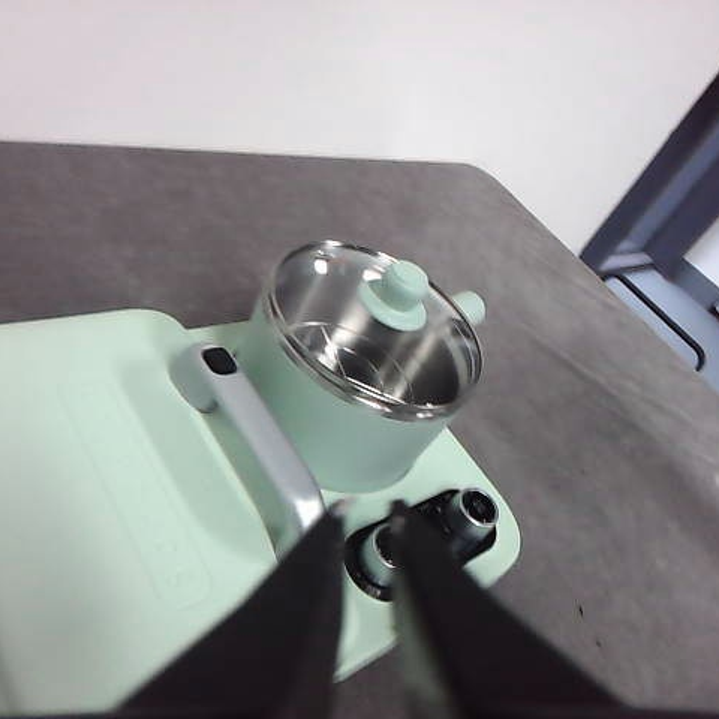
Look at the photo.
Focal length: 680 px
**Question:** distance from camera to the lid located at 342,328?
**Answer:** 48.6 centimetres

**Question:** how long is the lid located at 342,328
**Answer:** 15.3 centimetres

